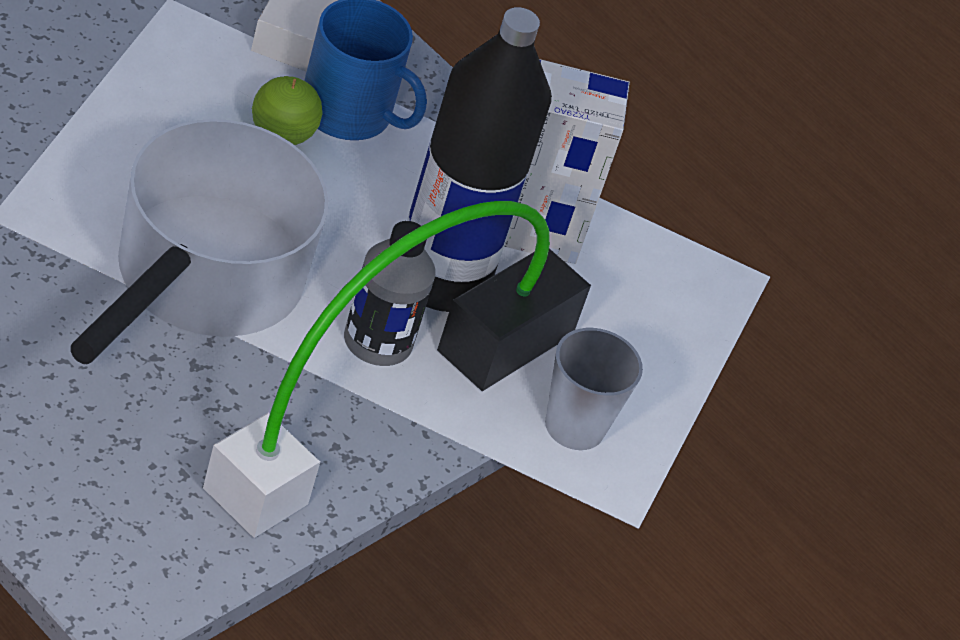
depth from camera for the bottle at (391, 303)
[m]
Roughly 2.70 metres

So how far away from us is the cup at (590, 386) in this picture (m)?
Roughly 2.76 metres

Does the spot at (423, 267) fall at a range of less than 4 metres from the camera?
Yep

What's the camera depth reading for the mug at (362, 69) (m)?
Roughly 2.87 metres

Does the spot at (762, 447) appear deeper in the image than the spot at (159, 170)?
Yep

